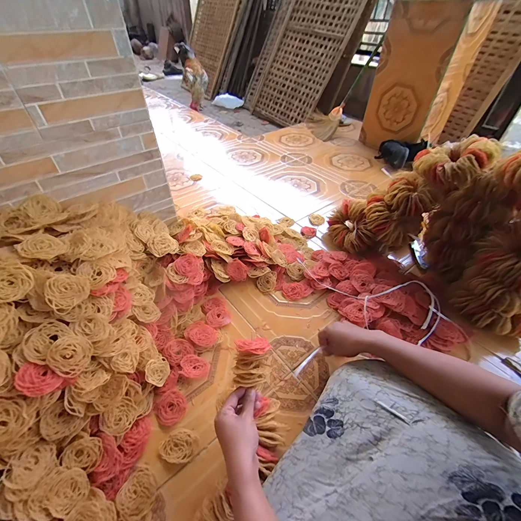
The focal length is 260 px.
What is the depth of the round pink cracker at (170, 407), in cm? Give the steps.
Opposite edges: (171, 388), (171, 426)
True span ≈ 7.7 cm
Span in the image = 426 - 388 = 38 px
Depth = focal length * true span / span in the image = 260 * 7.7 / 38 = 52.7 cm
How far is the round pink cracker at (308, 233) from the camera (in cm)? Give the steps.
Opposite edges: (300, 232), (316, 232)
True span ≈ 5.9 cm
Span in the image = 316 - 300 = 16 px
Depth = focal length * true span / span in the image = 260 * 5.9 / 16 = 95.9 cm
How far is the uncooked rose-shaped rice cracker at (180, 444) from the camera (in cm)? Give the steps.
Opposite edges: (159, 446), (197, 446)
True span ≈ 7.1 cm
Span in the image = 197 - 159 = 38 px
Depth = focal length * true span / span in the image = 260 * 7.1 / 38 = 48.6 cm
